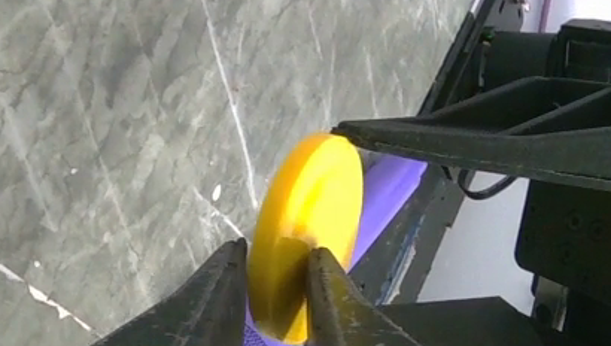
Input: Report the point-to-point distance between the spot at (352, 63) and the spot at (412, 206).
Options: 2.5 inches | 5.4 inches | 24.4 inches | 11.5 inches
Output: 5.4 inches
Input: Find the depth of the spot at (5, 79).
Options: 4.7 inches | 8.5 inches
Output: 8.5 inches
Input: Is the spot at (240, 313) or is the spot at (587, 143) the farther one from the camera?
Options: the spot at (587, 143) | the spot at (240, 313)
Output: the spot at (587, 143)
